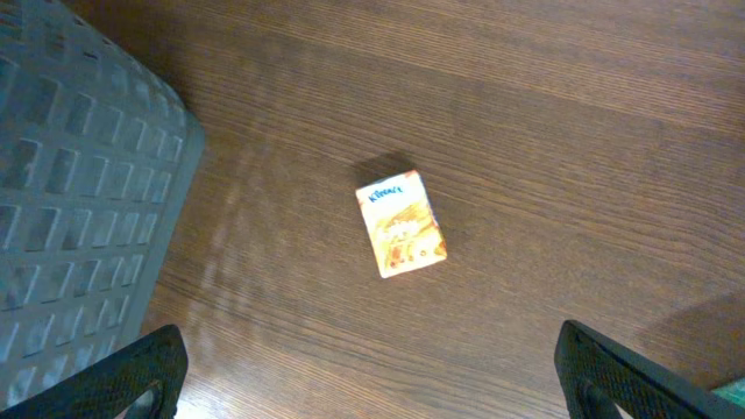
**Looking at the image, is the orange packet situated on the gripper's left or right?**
Right.

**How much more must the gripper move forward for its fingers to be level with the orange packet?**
191 mm.

